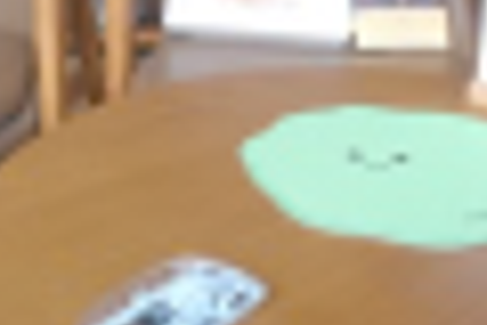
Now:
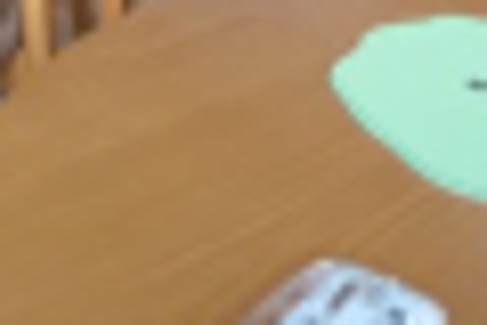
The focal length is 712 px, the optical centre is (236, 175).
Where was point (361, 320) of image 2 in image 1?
[204, 288]
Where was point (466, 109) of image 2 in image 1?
[340, 172]
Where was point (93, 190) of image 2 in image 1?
[57, 216]
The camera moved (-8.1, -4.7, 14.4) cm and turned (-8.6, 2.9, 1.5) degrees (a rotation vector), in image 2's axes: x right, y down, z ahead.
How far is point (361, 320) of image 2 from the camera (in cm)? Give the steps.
Same point in image 1: (204, 288)
Lens distortion: small
Corrected for the turn = (204, 288) rotated by (8.6, -2.9, -1.5) degrees = (170, 182)
Disparity in x = 170 - 361 = -191 px
Pixels from centre = 170 - 236 = -66 px
Depth = (focal length · move right - pixels from centre · move ahead) / disparity = (712 · (-8.1) - (-66) · 14.4) / (-191) = (-5767.2 - (-950.4)) / (-191) = -4816.8 / (-191) = 25.2 cm
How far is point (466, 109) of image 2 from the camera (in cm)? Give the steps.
Same point in image 1: (340, 172)
Lens distortion: too large to triangulate
Depth by eye ≈ 38.8 cm
